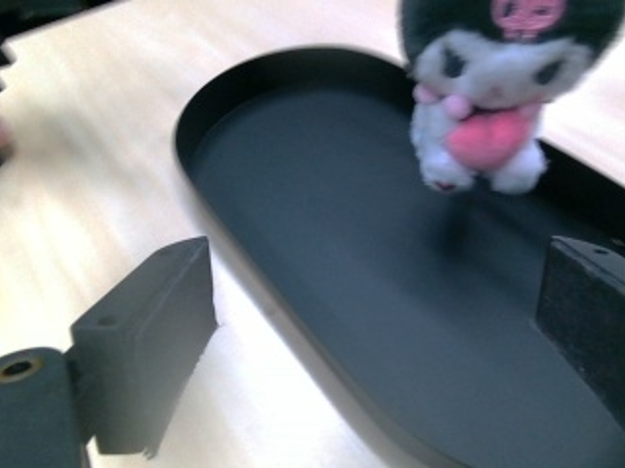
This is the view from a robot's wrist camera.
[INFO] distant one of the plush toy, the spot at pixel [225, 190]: spot at pixel [225, 190]
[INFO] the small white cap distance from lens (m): Not visible.
